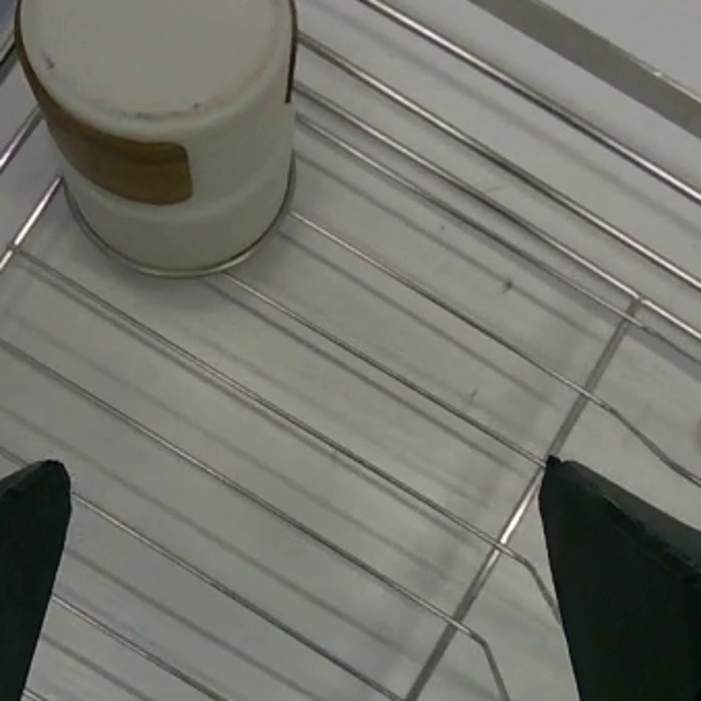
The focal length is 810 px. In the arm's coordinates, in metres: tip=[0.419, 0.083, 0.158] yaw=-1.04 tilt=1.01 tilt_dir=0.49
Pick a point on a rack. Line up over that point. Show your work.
Rack: pixel (302, 675)
Where the gripper would land: (287, 527)
Offset right in the image ≈ 0.006 m
Offset up in the image ≈ -0.051 m
Image right, in the arm's axes = (cos(yaw), sin(yaw)) = (cos(-1.04), sin(-1.04)) = (0.506, -0.862)
Image up, in the arm's axes = (-sin(yaw), cos(yaw)) = (0.862, 0.506)
Move = offset right × image right + offset up × image up = 0.006 × (0.506, -0.862) + (-0.051) × (0.862, 0.506) = (-0.041, -0.031) m
New position = tip + move = (0.419, 0.083) + (-0.041, -0.031) = (0.378, 0.052) m
Distance to move = √((-0.041)² + (-0.031)²) = 0.051 m
Lined up before moving (within 0.02 m)? 0.051 ≥ 0.02, so no
